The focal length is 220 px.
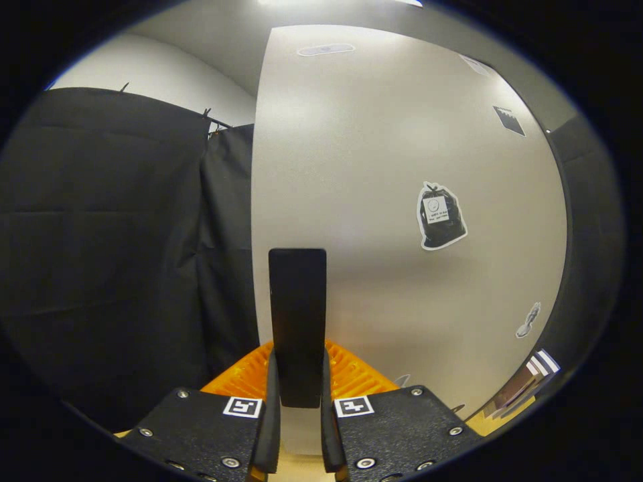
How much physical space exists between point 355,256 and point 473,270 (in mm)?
108

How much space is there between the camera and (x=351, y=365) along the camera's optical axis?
10.4 cm

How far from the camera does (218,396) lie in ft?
0.201

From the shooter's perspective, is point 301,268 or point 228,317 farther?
point 228,317

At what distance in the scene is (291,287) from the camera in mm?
123

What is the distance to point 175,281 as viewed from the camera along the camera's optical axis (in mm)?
391

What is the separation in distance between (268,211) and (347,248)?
0.224ft

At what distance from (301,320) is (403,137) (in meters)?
0.177

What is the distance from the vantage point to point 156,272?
1.159ft

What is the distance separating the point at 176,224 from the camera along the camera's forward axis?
0.426 m

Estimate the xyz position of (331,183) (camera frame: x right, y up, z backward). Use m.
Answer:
(0.008, 0.049, -0.157)

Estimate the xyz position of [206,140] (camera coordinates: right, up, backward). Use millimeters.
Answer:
(-290, 303, -443)

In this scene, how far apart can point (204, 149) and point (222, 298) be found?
431mm

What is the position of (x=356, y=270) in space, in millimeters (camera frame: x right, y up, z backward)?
(26, -24, -156)

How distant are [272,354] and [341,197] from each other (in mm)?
133

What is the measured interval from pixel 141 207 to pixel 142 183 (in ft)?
0.210

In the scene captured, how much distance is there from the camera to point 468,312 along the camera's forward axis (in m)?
0.149

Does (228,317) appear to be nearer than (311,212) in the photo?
No

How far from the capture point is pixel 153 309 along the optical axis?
0.316 meters

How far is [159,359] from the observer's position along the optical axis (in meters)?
0.279

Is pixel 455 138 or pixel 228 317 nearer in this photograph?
pixel 455 138
